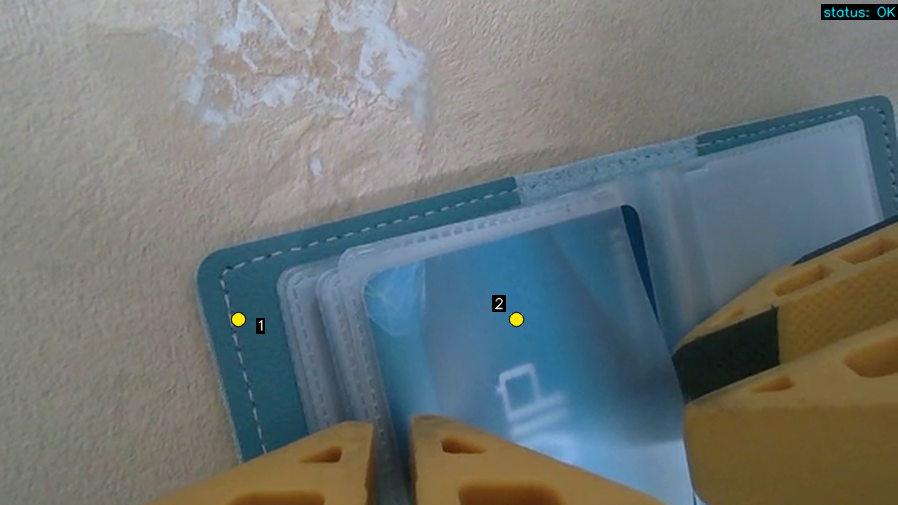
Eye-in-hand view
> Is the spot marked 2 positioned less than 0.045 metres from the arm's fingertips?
yep
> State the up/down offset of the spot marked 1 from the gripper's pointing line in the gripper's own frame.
up by 0.017 metres
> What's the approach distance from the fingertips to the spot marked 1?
0.008 metres
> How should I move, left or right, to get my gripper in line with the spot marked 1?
left
